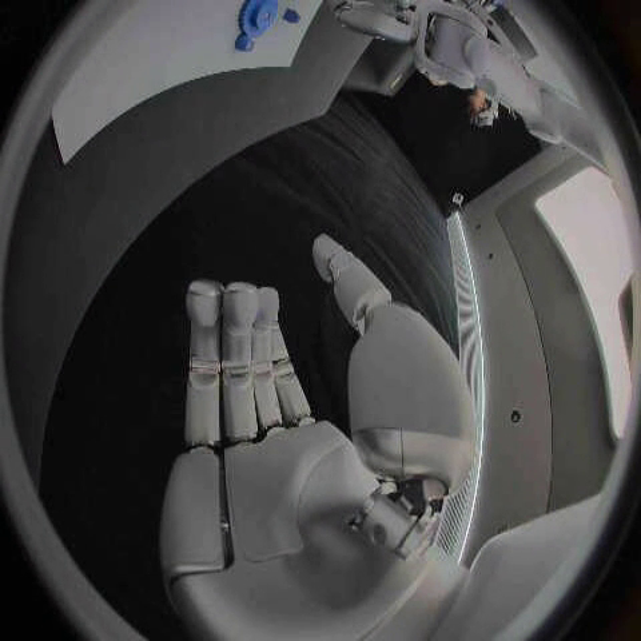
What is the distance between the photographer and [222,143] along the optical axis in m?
0.254

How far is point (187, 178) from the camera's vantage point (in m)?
0.232

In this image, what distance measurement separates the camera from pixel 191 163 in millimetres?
218

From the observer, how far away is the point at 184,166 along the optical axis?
207 millimetres

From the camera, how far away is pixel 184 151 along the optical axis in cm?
18.6
